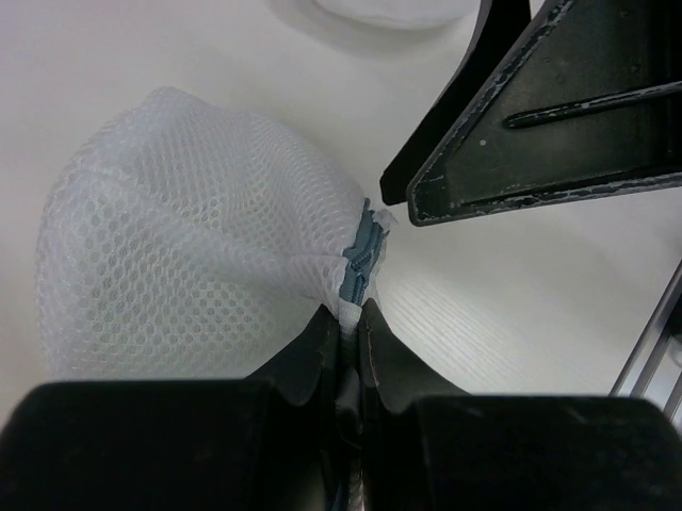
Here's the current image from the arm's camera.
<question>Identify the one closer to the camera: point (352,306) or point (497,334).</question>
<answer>Point (352,306)</answer>
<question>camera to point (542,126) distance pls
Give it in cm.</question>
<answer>11 centimeters</answer>
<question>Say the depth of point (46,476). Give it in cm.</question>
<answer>3 centimeters</answer>
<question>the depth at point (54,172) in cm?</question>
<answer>30 centimeters</answer>
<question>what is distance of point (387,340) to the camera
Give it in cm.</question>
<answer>10 centimeters</answer>
